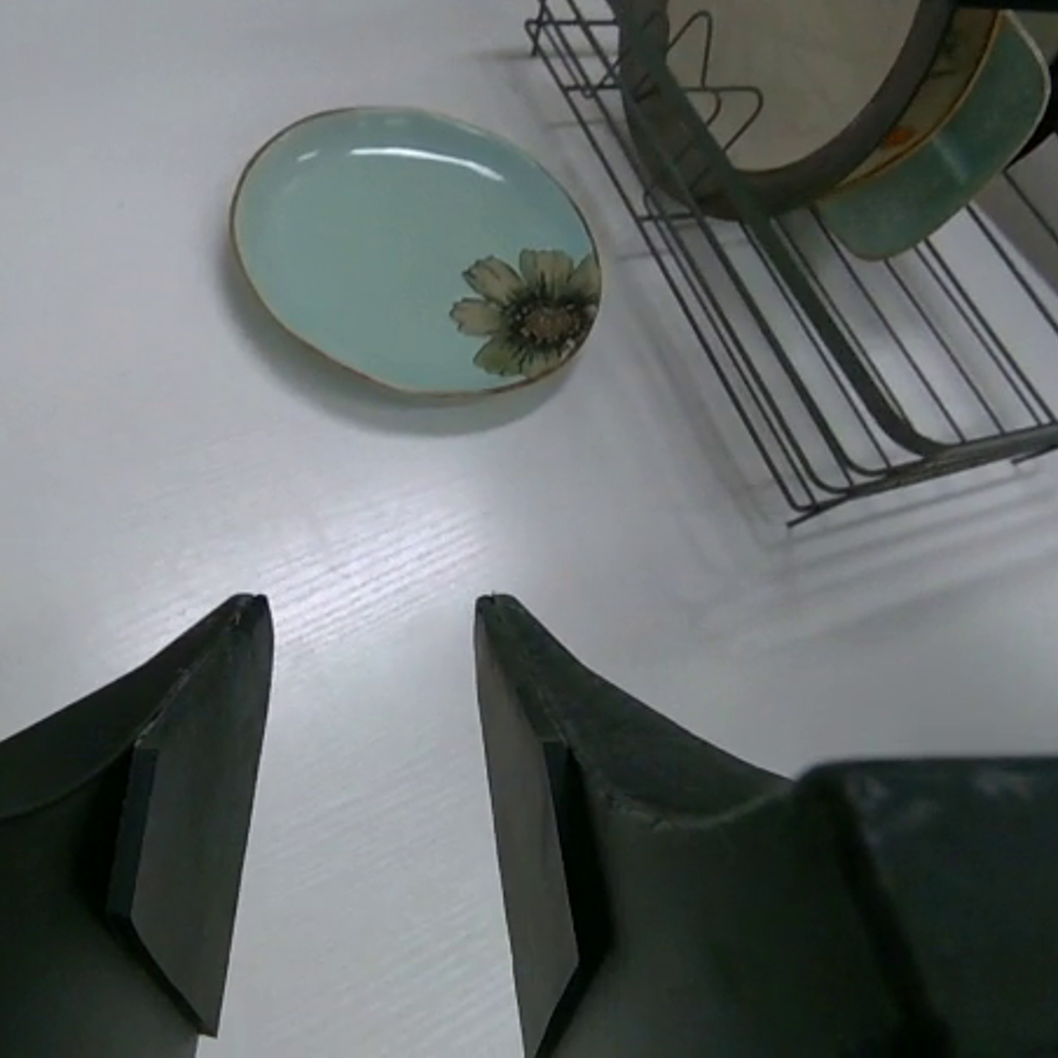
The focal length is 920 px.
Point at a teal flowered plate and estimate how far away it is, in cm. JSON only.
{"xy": [401, 237], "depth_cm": 49.0}
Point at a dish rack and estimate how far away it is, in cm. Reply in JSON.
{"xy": [890, 338], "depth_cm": 55.9}
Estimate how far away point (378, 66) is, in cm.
55.8
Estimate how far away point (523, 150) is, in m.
0.522
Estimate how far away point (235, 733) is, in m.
0.119
